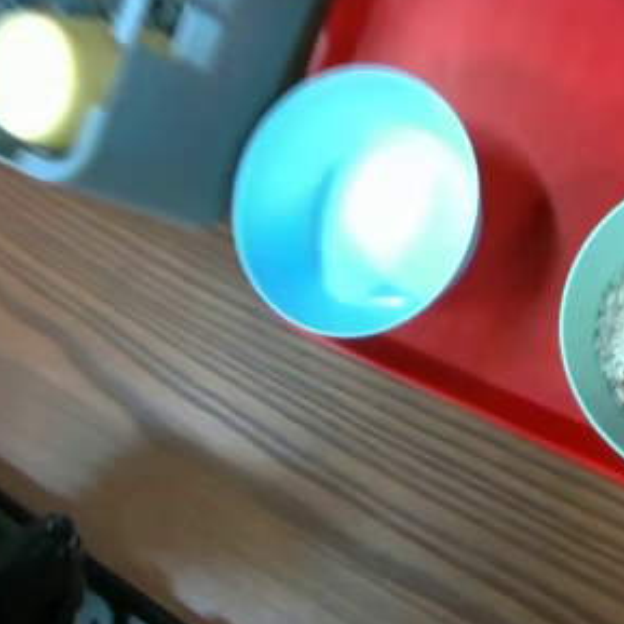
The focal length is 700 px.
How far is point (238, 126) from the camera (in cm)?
36.5
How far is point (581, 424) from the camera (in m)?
0.31
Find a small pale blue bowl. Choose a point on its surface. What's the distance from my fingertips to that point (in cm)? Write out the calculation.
Where the fingertips would meet: pixel (382, 548), depth ≈ 9.5 cm
Small pale blue bowl: pixel (344, 286), depth ≈ 35.4 cm
Forward = object depth - fingertip depth = 35.4 - 9.5 = 25.9 cm
Right of the fingertips ≈ -2.0 cm
Down from the fingertips ≈ -3.7 cm
Total distance = √(forward² + right² + down²) = √(25.9² + (-2.0)² + (-3.7)²) = 26.2 cm
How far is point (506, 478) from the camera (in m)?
0.32
